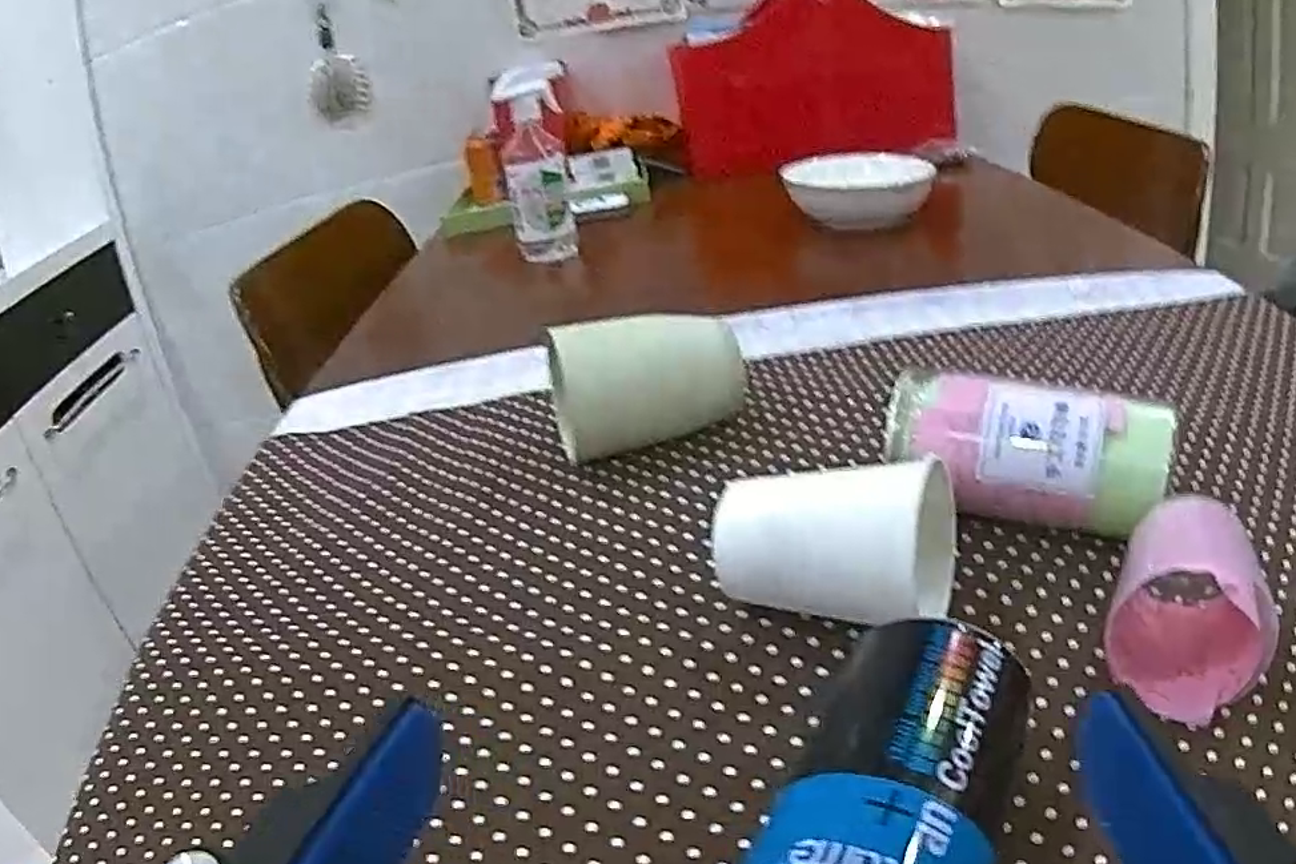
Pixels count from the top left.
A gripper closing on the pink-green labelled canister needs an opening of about 2.4 inches.
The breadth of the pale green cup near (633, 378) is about 2.8 inches.
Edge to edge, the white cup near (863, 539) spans 2.3 inches.
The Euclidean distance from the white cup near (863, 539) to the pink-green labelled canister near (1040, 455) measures 4.1 inches.
